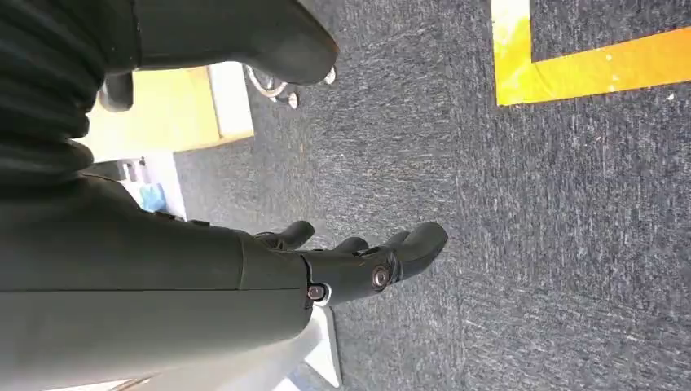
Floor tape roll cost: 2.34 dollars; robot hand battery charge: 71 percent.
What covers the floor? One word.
Carpet
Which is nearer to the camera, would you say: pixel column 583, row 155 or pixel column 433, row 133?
Pixel column 583, row 155
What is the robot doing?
It seems to be holding its open hand above the floor, not gripping anything.
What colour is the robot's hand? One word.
Black
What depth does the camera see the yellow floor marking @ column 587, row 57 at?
0.484m
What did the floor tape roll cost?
2.34 dollars
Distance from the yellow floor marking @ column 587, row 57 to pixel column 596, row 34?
0.029m
